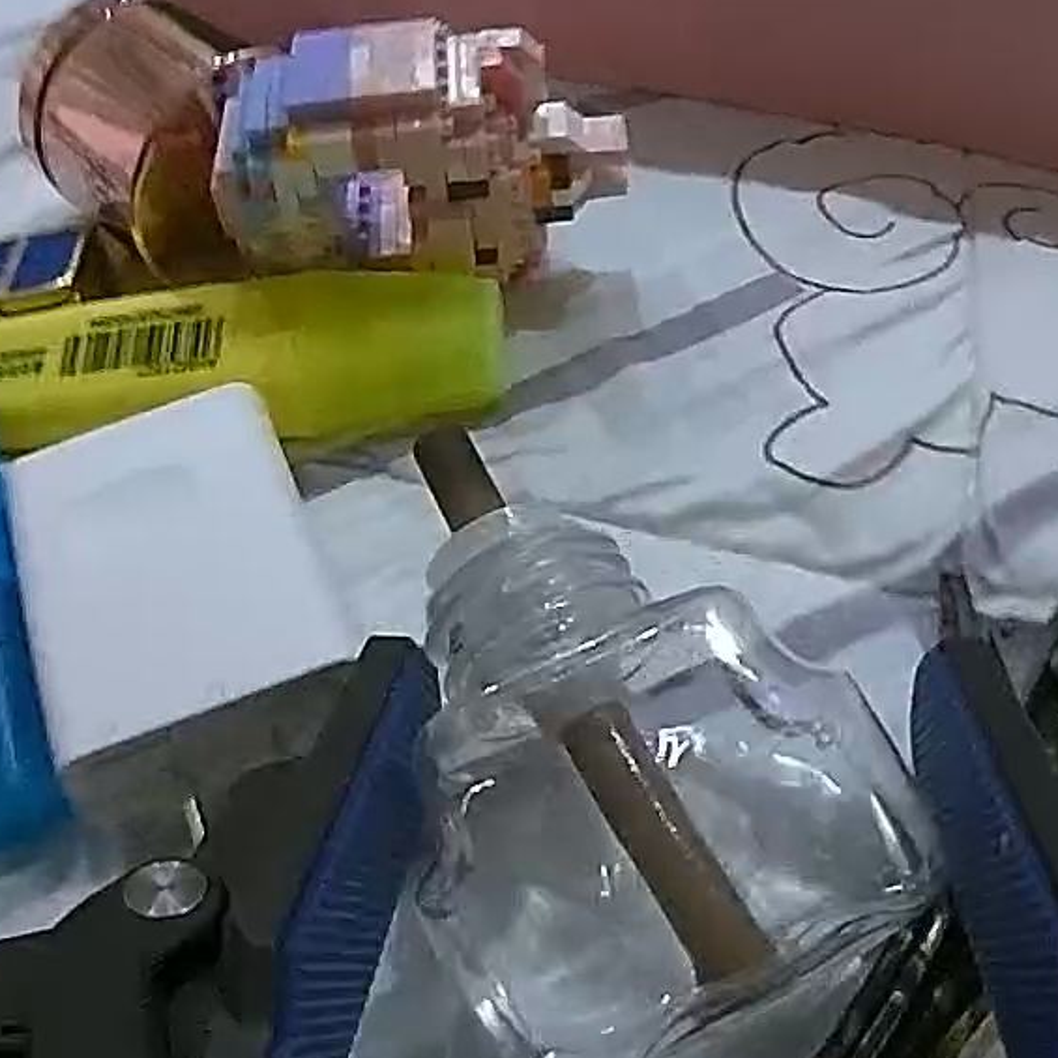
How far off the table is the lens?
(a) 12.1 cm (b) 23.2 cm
a

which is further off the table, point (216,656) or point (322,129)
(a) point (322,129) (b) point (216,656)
a

